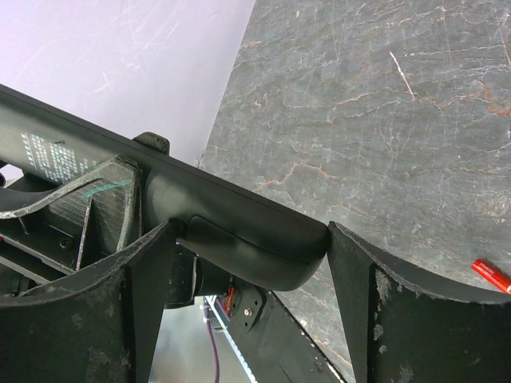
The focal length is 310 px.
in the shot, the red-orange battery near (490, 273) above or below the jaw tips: below
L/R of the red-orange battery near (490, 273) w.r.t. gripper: right
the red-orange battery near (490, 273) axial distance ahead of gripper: 1.8 centimeters
